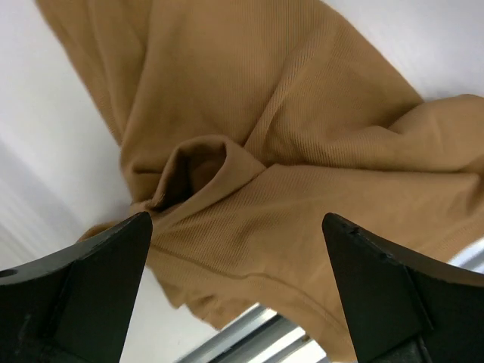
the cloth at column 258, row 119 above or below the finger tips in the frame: Above.
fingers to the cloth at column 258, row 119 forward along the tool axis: 0.07 m.
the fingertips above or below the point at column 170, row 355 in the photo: Above.
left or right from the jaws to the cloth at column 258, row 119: Right.
